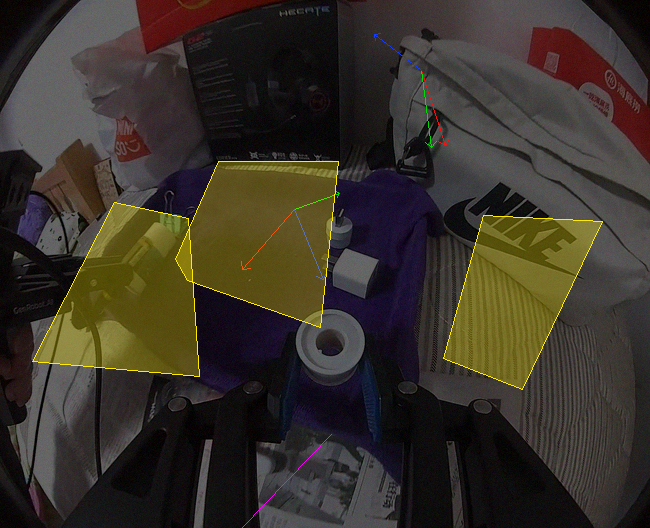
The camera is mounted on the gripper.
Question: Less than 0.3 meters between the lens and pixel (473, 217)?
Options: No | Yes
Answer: Yes

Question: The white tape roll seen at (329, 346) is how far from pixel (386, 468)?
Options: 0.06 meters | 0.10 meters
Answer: 0.10 meters

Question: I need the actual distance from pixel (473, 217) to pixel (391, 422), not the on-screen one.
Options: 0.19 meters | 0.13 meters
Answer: 0.19 meters

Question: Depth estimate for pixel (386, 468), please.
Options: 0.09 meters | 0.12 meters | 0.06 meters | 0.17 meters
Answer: 0.12 meters

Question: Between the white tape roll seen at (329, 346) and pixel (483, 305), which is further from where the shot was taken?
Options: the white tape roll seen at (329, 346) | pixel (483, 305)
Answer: pixel (483, 305)

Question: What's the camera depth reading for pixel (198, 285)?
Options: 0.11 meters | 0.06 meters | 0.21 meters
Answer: 0.21 meters

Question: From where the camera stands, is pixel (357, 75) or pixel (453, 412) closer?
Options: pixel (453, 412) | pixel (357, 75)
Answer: pixel (453, 412)

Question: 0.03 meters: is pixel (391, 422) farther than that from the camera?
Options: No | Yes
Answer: Yes

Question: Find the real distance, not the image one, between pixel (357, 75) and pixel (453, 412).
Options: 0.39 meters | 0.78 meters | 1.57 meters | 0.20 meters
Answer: 0.39 meters

